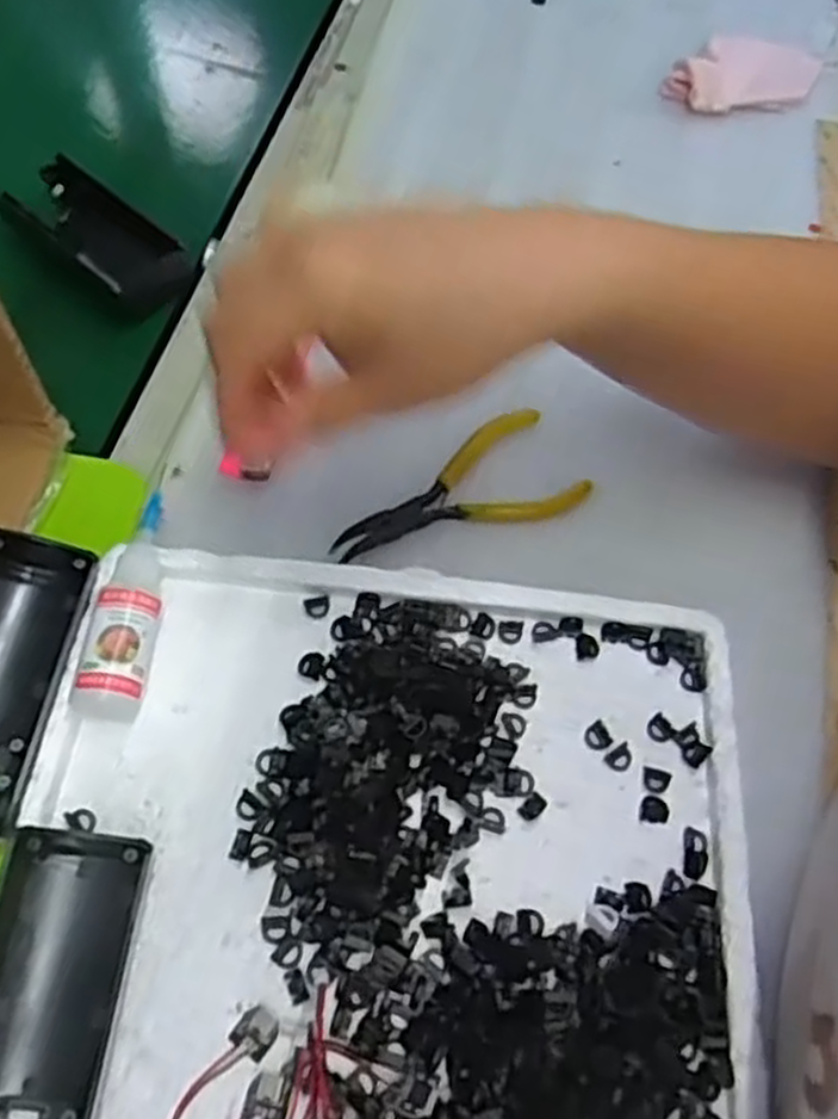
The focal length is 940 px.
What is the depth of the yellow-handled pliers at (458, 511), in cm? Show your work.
Opposite edges: (328, 548), (592, 491)
Actual size parallel to the image plane ~ 12.3 cm
Size in the image = sqrt((592 - 328)**2 + (548 - 491)**2) = 270 px
Distance = focal length * actual size / size in the image = 940 * 12.3 / 270 = 42.8 cm
